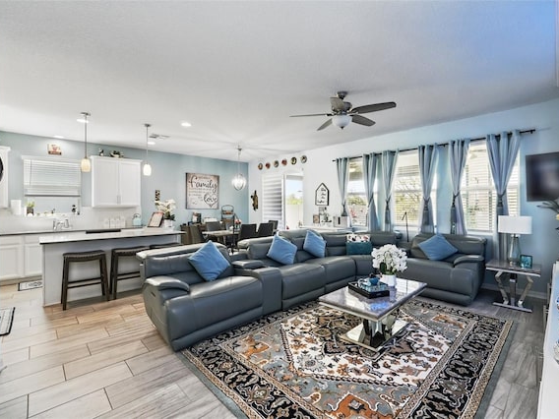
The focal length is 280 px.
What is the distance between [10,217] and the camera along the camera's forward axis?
5.44 metres

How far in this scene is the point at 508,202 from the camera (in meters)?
4.20

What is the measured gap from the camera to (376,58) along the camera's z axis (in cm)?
270

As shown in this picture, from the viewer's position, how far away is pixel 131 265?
464cm

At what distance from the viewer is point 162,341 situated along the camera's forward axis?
9.61ft

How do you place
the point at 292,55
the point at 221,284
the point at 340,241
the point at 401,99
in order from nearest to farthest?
the point at 292,55 < the point at 221,284 < the point at 401,99 < the point at 340,241

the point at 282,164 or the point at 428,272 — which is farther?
the point at 282,164

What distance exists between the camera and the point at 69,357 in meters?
2.66

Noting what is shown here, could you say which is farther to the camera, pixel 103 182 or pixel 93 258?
pixel 103 182

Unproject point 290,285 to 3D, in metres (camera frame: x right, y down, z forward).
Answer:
(0.15, 1.00, 3.65)

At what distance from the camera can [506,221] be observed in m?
3.64

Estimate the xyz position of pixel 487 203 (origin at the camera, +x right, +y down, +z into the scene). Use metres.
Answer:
(3.40, -0.10, 4.44)

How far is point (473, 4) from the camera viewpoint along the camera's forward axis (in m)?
1.97

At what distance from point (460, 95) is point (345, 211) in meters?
3.20

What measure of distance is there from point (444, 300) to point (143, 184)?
6.77 m

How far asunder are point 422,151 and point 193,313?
4.60 m

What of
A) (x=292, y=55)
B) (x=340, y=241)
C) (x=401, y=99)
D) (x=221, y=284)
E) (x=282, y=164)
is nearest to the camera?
(x=292, y=55)

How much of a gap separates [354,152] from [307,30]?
13.6ft

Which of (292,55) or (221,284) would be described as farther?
(221,284)

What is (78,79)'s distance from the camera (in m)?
3.21

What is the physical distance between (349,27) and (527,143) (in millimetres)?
3605

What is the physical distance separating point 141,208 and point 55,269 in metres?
3.09

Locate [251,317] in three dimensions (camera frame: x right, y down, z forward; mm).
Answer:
(-316, 1241, 3236)
